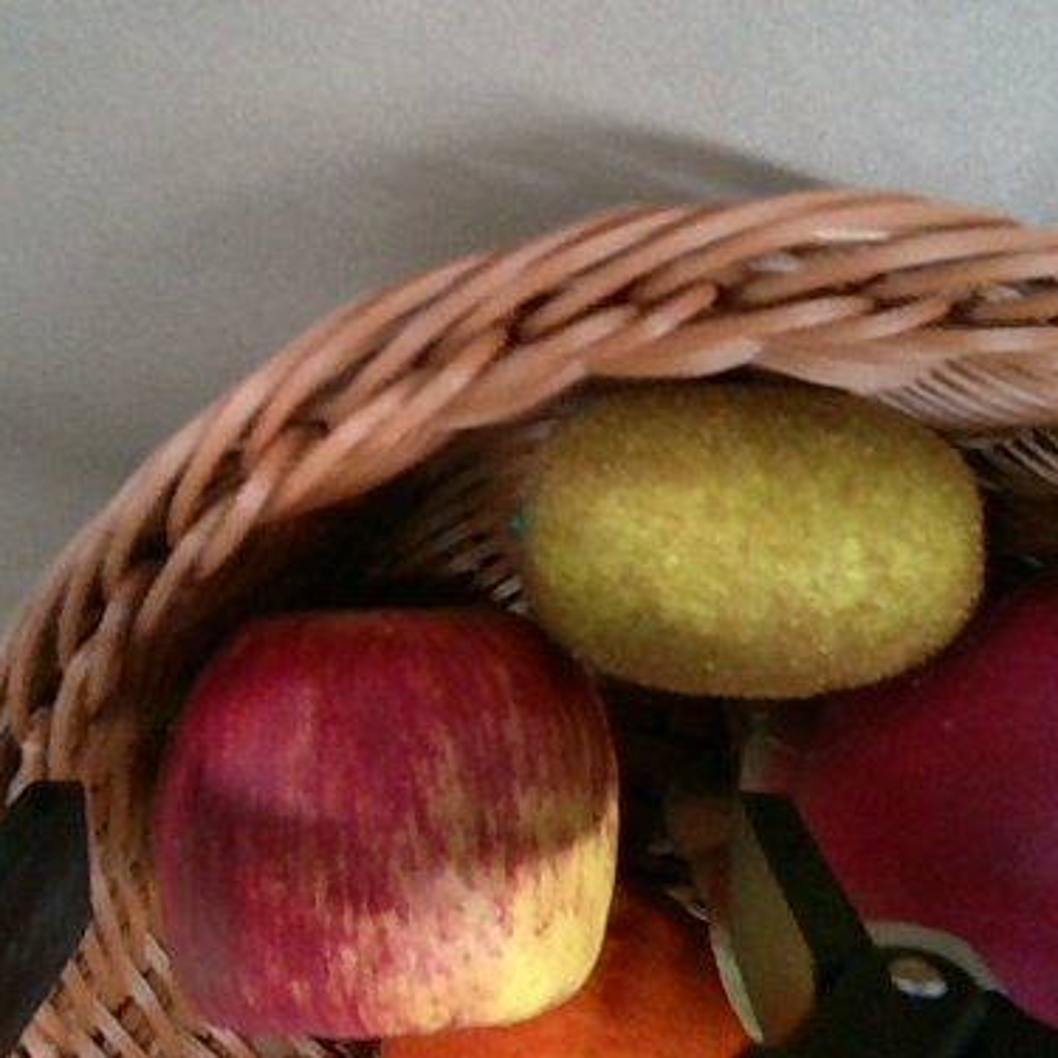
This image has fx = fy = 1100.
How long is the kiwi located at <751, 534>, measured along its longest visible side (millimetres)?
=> ~64 millimetres
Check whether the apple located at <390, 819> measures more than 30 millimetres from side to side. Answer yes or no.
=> Yes
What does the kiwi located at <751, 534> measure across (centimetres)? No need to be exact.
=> ~4 centimetres
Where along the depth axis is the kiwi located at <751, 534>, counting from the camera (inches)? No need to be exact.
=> ~6 inches
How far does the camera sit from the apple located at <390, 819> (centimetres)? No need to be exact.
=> ~14 centimetres
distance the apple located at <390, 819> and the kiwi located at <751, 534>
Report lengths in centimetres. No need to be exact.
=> ~6 centimetres
